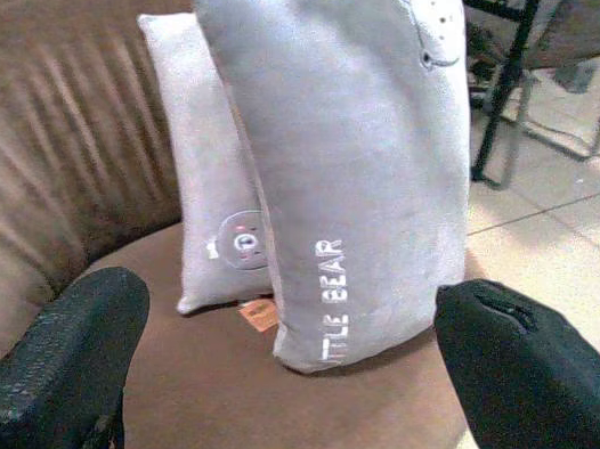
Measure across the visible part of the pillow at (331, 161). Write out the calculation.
Real size ≈ 20.5 cm
Endpoints: (258, 177), (468, 132)
Size in the image = √((468 − 258)² + (177 − 132)²) = 215 px
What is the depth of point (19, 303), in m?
0.587
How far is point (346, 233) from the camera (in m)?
0.431
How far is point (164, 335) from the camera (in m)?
0.585
